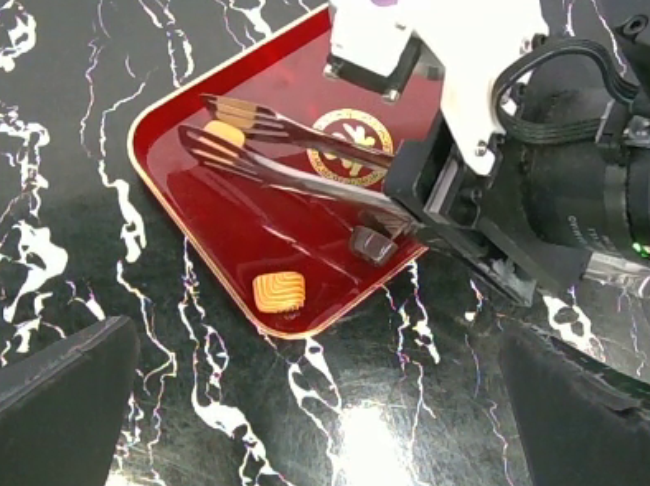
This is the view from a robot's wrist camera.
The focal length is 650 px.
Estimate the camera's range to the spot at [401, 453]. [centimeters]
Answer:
The spot at [401, 453] sits about 35.8cm away.
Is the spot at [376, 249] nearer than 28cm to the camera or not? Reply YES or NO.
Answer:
NO
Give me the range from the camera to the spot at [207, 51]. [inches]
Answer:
16.7in from the camera.
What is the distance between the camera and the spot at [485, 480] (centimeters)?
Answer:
I'd estimate 36.0cm.
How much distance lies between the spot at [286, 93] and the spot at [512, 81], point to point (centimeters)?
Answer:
Around 23.9cm.
